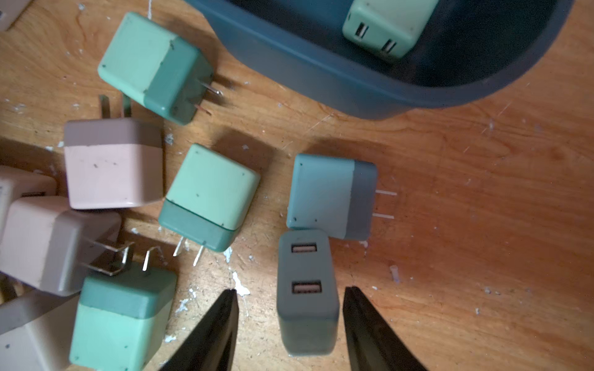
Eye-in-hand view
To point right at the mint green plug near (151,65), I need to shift 7.5 cm left and 9.0 cm up.
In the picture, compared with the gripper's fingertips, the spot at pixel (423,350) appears lower.
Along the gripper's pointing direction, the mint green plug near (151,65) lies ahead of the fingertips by 6.2 cm.
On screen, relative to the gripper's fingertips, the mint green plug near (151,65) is higher.
